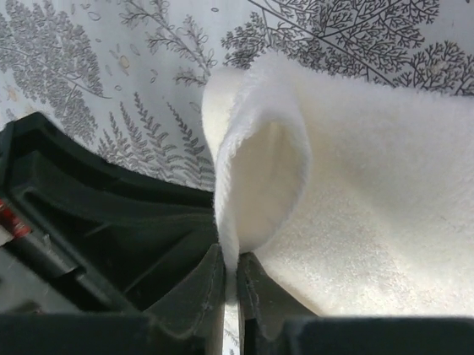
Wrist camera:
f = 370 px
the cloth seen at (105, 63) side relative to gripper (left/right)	left
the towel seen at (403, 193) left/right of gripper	right
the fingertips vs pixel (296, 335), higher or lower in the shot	higher
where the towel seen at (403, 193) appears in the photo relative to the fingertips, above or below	above
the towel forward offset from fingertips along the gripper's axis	1.7 cm
